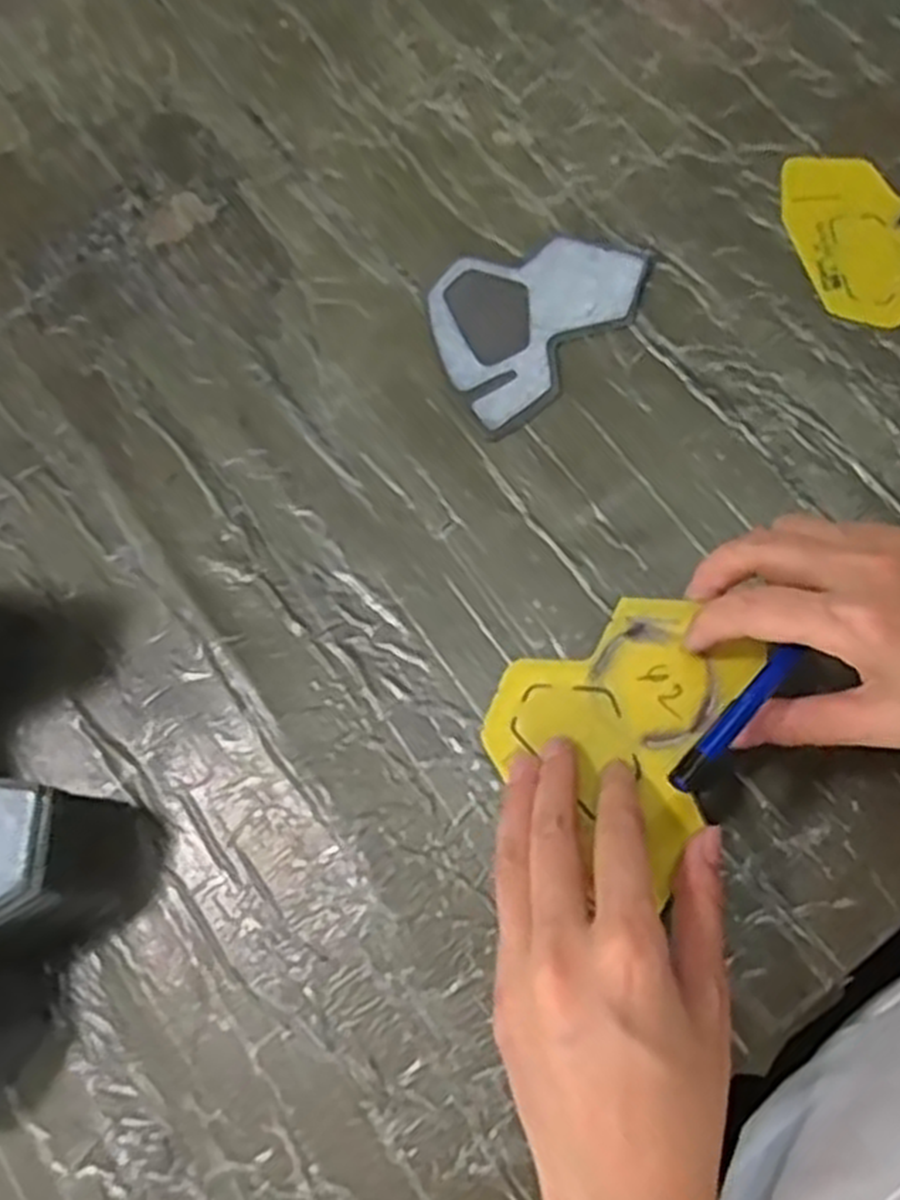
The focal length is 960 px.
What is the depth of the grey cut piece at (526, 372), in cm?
50.6
